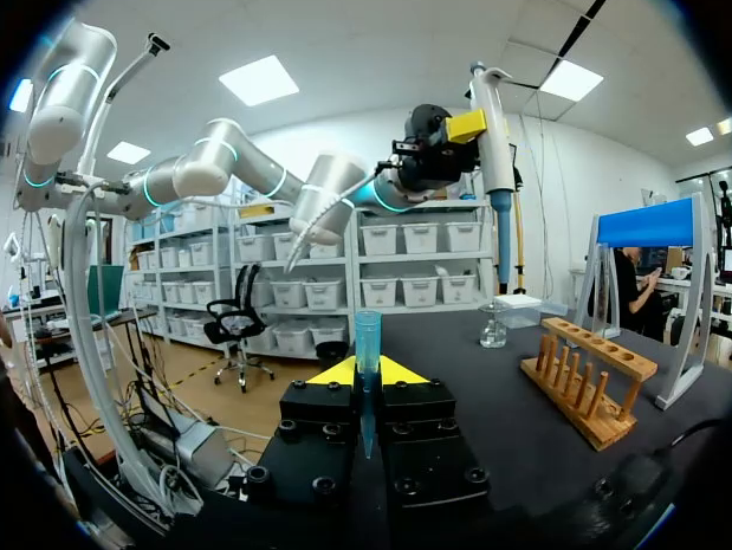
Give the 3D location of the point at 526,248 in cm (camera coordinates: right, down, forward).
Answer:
(169.9, -26.4, 223.9)

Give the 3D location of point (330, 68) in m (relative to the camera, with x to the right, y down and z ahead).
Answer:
(-0.327, -1.846, 1.651)

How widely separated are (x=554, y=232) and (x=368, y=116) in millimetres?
2474

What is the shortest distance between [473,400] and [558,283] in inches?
109.61

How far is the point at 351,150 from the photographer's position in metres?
2.454

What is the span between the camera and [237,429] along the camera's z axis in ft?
3.705

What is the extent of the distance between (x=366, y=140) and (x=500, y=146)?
2.630 m

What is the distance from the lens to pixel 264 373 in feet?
6.351

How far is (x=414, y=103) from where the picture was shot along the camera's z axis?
225.8cm

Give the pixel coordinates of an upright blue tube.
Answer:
(367, 347)

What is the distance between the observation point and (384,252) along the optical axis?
198.1cm

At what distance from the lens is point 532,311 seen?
54.3cm

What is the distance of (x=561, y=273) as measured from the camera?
219.5 cm

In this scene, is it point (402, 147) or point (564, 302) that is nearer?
point (402, 147)

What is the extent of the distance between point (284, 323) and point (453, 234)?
1.736 metres

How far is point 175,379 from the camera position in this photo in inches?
62.59

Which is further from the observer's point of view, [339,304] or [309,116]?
[309,116]

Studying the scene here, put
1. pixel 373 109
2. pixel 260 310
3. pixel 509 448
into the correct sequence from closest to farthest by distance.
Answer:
pixel 509 448 < pixel 260 310 < pixel 373 109
